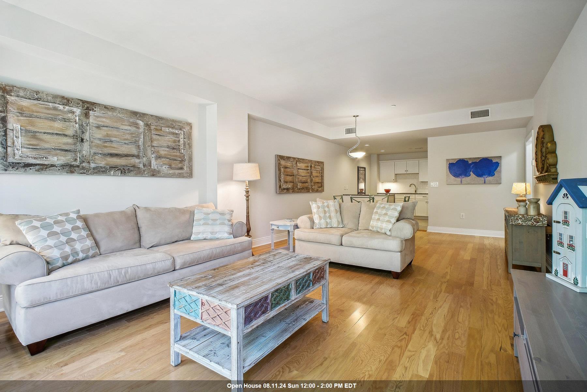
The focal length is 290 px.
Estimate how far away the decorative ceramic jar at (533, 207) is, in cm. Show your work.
Opposite edges: (534, 198), (534, 215)
Actual size ≈ 20.6 cm
Size in pixels = 215 - 198 = 17 px
Distance from the camera = focal length × actual size / size in pixels = 290 × 20.6 / 17 = 351.4 cm
